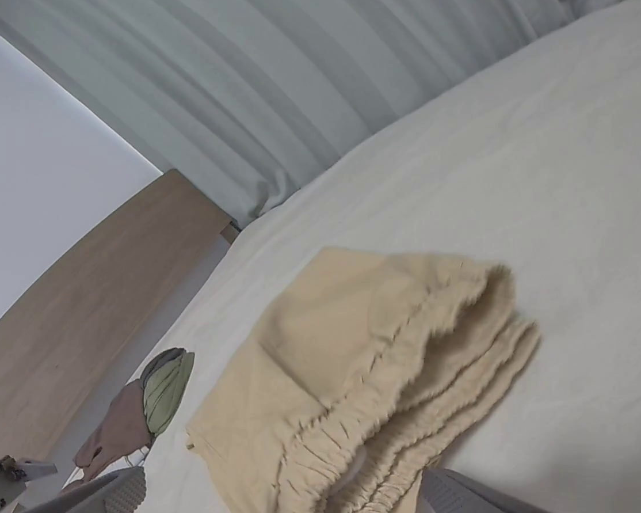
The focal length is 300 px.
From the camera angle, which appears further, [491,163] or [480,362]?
[491,163]

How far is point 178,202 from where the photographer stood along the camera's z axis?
127.6 centimetres

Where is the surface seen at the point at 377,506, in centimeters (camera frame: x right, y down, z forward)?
(2.8, 10.6, 10.0)

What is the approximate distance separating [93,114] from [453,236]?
67.01 inches

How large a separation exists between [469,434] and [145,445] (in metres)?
0.471

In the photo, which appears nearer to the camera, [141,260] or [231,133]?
[141,260]

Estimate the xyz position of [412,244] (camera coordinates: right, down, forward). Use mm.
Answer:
(94, -14, 306)

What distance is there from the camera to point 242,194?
1306mm

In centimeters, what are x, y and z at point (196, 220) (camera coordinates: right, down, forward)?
(-55.7, -18.0, 130.2)

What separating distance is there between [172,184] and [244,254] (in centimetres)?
64.1

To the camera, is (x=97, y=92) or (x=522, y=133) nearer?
(x=522, y=133)

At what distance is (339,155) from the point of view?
3.671 ft

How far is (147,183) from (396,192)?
1.256m

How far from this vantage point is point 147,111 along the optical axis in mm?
1147

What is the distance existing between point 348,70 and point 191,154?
0.740 m

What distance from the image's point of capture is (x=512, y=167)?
0.284m

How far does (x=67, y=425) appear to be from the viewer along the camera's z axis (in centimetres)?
60.9

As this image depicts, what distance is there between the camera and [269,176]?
4.181 ft

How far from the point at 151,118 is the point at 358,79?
2.868 ft

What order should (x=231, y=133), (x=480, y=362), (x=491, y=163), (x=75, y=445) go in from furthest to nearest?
(x=231, y=133) → (x=75, y=445) → (x=491, y=163) → (x=480, y=362)

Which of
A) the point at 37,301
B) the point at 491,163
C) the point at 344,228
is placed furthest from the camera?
the point at 37,301

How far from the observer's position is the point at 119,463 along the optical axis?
0.320 meters

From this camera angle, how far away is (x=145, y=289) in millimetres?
1010
